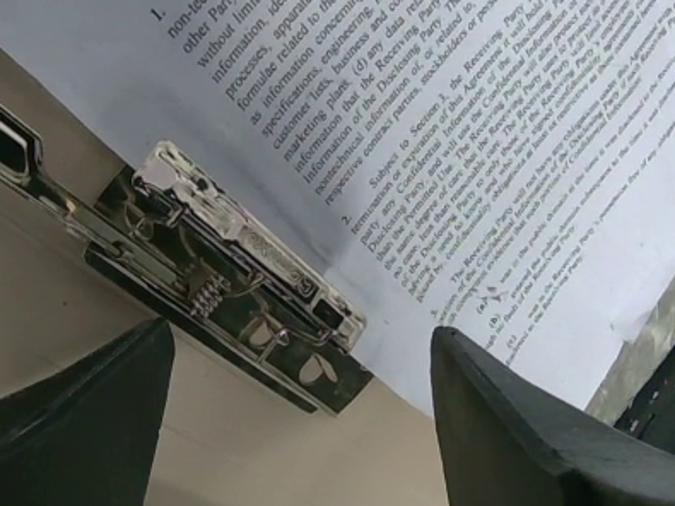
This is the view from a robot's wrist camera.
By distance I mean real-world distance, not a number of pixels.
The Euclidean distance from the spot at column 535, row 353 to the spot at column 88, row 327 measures 6.2 inches.
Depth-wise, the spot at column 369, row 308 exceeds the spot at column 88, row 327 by 1.7 inches.
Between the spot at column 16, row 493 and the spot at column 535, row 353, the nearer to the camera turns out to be the spot at column 16, row 493.
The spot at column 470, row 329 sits 8.6 inches from the camera.
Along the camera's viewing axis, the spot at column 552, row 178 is 8.5 inches out.
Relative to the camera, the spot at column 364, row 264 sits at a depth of 7.3 inches.
